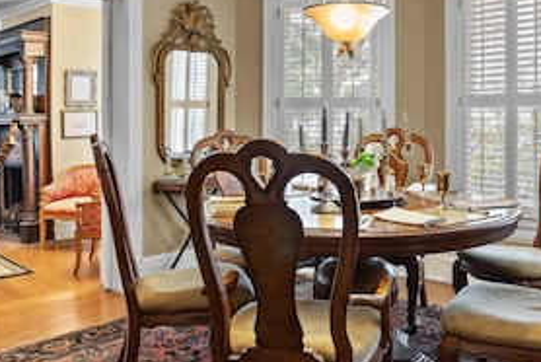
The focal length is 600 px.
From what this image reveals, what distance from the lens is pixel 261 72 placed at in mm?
5062

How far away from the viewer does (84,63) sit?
6.40 meters

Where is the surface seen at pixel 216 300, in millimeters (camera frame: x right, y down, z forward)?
(-159, 364, 1915)

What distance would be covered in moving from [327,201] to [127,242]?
886mm

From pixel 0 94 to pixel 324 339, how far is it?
614 centimetres

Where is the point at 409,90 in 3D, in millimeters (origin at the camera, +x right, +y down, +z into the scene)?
(1129, -735, 4678)

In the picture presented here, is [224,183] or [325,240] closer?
[325,240]

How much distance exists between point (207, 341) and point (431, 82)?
2599 millimetres

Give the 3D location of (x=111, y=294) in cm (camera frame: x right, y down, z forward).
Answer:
(-112, 80, 447)

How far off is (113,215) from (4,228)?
17.0 feet

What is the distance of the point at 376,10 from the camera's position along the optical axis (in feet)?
9.40

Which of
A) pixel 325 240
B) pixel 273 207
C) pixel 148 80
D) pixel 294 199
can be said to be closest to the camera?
pixel 273 207

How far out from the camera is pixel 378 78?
4764mm

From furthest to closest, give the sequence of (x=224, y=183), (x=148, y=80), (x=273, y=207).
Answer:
1. (x=148, y=80)
2. (x=224, y=183)
3. (x=273, y=207)

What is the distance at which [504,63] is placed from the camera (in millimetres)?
4133

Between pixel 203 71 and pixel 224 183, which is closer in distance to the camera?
pixel 224 183

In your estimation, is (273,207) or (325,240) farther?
(325,240)

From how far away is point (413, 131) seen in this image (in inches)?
185

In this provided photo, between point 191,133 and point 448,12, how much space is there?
226cm

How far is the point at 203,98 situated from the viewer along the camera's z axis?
16.3 ft

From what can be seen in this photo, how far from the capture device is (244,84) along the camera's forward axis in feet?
16.9

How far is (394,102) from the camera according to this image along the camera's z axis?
4746mm

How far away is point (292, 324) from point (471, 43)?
3.22m
